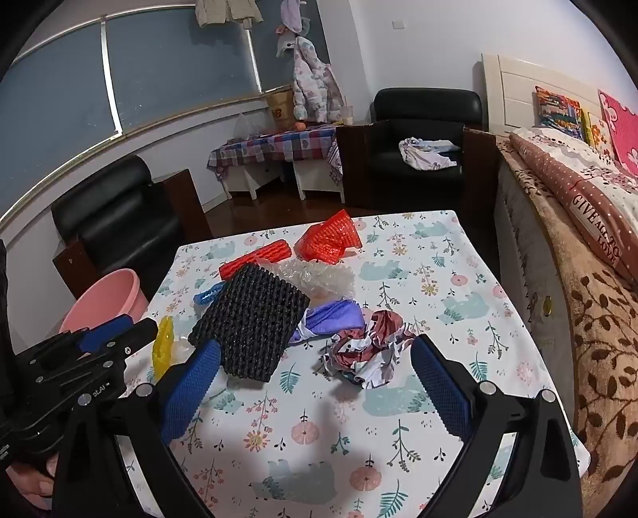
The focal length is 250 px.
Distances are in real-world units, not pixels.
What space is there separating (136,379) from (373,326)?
283 millimetres

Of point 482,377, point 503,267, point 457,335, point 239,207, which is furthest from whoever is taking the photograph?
point 239,207

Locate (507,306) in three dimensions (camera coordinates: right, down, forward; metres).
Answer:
(0.210, 0.040, 0.209)

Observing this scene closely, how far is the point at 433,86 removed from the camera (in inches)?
49.85

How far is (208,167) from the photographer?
1.948 metres

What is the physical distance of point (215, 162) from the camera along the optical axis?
6.342 feet

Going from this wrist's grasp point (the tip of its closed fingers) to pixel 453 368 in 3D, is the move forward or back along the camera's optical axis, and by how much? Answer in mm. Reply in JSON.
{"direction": "back", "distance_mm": 54}

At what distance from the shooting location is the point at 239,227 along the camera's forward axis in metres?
1.654

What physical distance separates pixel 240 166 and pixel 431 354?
2.127m

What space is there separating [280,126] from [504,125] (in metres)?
1.706

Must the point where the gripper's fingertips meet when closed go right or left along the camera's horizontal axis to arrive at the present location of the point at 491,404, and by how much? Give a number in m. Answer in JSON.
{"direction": "right", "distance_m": 0.052}

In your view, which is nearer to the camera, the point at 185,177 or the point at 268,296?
the point at 268,296

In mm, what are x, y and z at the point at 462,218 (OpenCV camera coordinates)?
(789, -280, 1138)

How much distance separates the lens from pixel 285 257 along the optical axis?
0.995 ft

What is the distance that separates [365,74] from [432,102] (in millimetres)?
568

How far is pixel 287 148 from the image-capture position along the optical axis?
5.015 feet

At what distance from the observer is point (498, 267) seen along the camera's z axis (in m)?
0.839

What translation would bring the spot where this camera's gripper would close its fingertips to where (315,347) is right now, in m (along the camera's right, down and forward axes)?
(-0.002, 0.039, 0.106)

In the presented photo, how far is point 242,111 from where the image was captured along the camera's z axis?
6.576ft

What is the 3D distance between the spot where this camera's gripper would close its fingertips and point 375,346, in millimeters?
85

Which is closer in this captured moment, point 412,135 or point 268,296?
point 268,296

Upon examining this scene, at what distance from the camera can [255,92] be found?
2068mm

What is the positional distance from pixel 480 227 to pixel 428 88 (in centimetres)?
106.9

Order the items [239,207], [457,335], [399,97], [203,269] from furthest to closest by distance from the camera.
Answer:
1. [239,207]
2. [399,97]
3. [203,269]
4. [457,335]

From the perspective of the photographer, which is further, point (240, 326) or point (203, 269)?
point (203, 269)

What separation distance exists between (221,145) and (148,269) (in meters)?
1.493

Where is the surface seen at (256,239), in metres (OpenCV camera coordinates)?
(-0.103, -0.053, 0.409)
